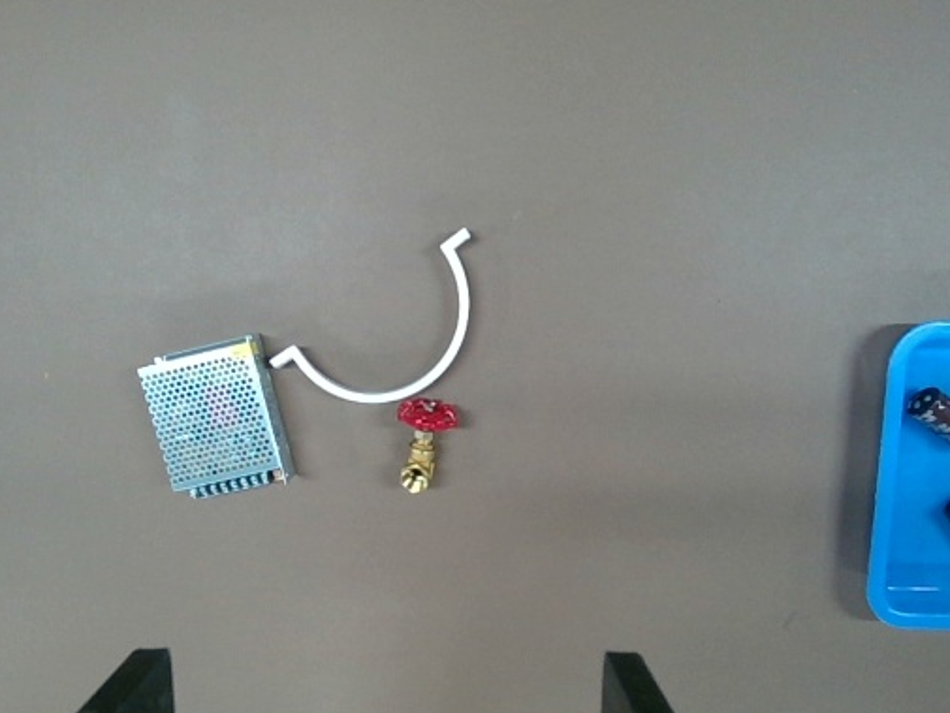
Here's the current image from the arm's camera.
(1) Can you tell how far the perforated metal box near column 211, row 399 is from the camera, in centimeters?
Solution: About 60.6 cm
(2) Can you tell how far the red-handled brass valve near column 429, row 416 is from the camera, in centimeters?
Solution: About 60.3 cm
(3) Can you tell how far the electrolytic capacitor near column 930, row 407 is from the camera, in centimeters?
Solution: About 59.7 cm
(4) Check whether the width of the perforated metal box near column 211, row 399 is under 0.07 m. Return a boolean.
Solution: False
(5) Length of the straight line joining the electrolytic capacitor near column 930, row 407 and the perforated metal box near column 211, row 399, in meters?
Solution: About 0.595 m
